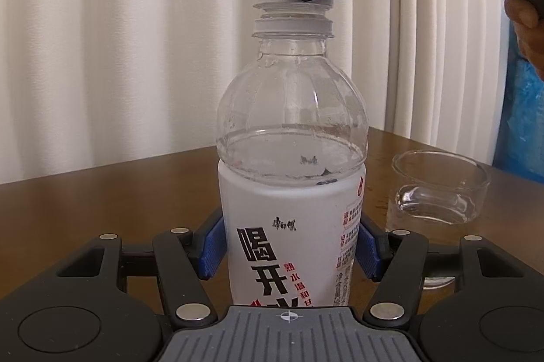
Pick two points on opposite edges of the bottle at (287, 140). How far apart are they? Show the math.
Real span ≈ 5.2 cm
Edge pixels: (217, 137), (366, 144)
Span in pixels = √((366 − 217)² + (144 − 137)²) = 149 px
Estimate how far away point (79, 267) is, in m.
0.08
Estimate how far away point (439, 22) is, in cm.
70.7
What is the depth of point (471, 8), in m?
0.83
